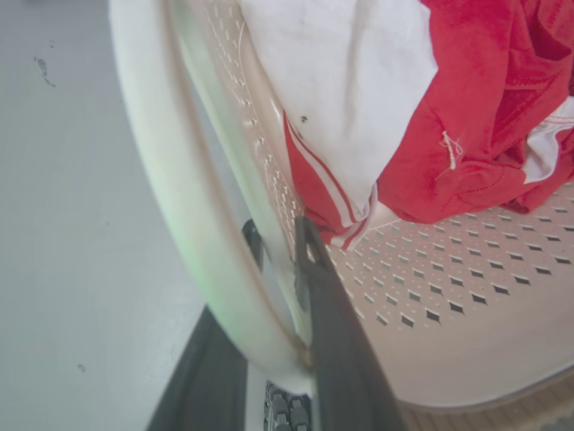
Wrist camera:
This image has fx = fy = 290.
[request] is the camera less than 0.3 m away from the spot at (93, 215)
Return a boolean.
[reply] False
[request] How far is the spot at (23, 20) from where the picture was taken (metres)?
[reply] Looks like 0.341 m.
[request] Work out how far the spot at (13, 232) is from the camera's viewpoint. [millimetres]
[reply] About 388 mm.
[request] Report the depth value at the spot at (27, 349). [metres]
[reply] Somewhere near 0.421 m.
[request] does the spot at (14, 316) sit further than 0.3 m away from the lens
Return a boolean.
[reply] True
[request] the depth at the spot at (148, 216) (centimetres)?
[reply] Roughly 39.0 cm.
